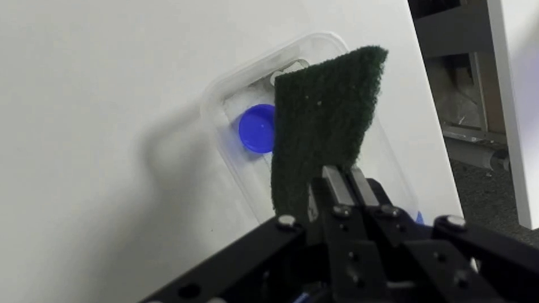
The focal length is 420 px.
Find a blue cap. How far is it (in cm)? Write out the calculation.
Position in the image: (258, 118)
Opposite edges: (256, 105), (256, 152)
Apparent size = 152 - 105 = 47 px
Actual size ~ 3.7 cm
Distance = focal length * actual size / apparent size = 420 * 3.7 / 47 = 33.1 cm
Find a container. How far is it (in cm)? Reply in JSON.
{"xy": [242, 89], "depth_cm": 32.8}
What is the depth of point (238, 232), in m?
0.346
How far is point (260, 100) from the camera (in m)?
0.331
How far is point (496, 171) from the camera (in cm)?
65.0
